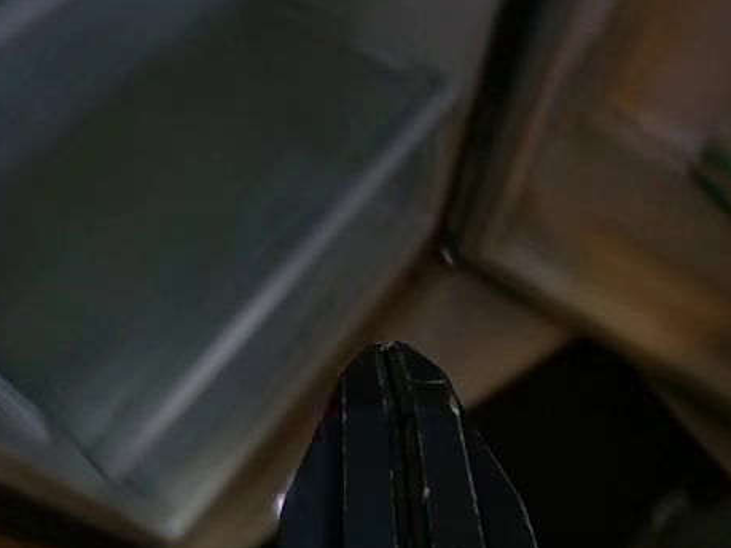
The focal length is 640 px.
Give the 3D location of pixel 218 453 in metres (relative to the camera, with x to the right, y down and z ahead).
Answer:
(-0.142, 0.174, 0.618)

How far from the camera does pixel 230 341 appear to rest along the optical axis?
46.2 centimetres

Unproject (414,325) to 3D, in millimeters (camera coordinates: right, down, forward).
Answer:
(60, 64, 790)

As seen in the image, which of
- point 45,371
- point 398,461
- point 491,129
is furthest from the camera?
point 491,129

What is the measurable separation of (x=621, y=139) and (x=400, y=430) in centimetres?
52.2

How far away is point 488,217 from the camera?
28.11 inches

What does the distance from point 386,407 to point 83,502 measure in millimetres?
362

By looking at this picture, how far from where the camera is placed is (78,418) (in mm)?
436

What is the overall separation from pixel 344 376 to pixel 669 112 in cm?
48.8

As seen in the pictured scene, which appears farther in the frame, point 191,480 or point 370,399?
point 191,480

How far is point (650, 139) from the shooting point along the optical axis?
0.53m

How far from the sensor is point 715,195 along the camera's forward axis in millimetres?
511

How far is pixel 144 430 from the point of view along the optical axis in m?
0.43

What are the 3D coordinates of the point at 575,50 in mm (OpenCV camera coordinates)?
(157, -167, 495)

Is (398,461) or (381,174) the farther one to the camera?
(381,174)

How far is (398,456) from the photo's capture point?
3.04 inches

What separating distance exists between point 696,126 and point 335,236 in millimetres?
281

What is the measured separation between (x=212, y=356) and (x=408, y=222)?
35.0 cm

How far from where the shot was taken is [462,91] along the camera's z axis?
0.60 metres

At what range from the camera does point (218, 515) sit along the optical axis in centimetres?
67.2

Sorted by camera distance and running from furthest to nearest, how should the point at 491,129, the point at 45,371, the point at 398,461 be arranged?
the point at 491,129 → the point at 45,371 → the point at 398,461

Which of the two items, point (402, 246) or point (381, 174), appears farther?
point (402, 246)
